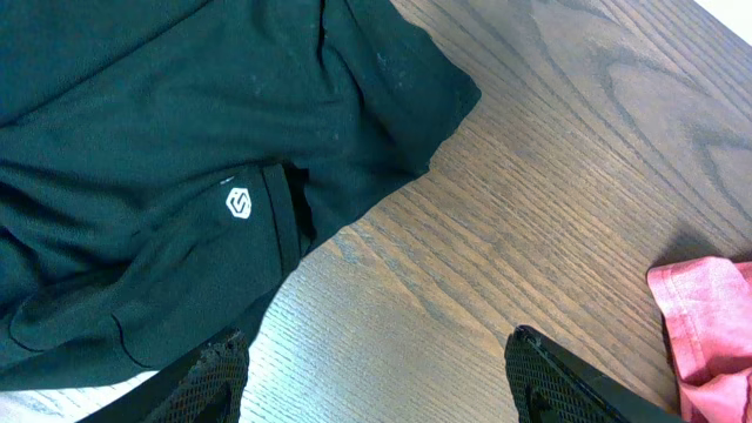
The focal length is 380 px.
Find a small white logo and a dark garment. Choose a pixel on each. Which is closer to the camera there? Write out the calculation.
Small white logo: at (239, 199), depth: about 23.5 cm
Dark garment: at (186, 101), depth: about 26.2 cm
Depths: 23.5 < 26.2
Closer: small white logo
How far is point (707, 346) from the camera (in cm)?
30.4
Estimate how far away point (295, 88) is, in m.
0.272
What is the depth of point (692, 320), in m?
0.304
